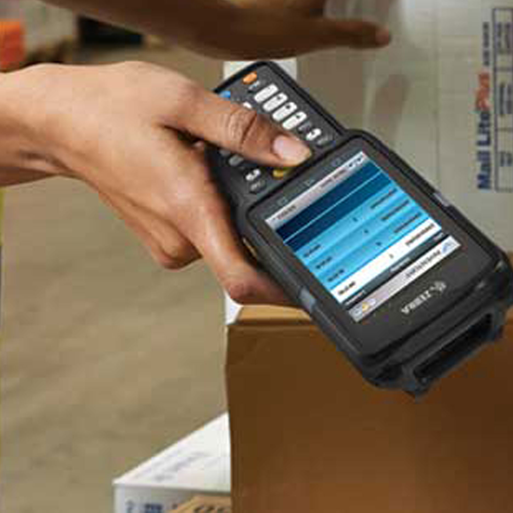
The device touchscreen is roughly 0.2 ft across.
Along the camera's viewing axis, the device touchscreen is 4.1 ft out.
